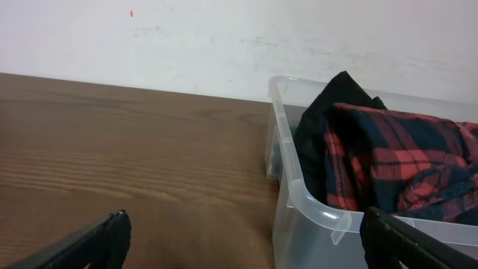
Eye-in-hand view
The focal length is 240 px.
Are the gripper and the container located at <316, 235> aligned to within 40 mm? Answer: no
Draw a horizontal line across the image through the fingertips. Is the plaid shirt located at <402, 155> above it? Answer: yes
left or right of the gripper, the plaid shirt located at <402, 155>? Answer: right
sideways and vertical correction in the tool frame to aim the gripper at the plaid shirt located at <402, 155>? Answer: right 13.9 cm, down 3.4 cm
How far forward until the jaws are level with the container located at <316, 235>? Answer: approx. 5.3 cm
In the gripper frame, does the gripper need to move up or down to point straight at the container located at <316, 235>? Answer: down
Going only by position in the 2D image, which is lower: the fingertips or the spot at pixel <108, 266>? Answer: the spot at pixel <108, 266>
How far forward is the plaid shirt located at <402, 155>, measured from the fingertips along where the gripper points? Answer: approx. 10.6 cm
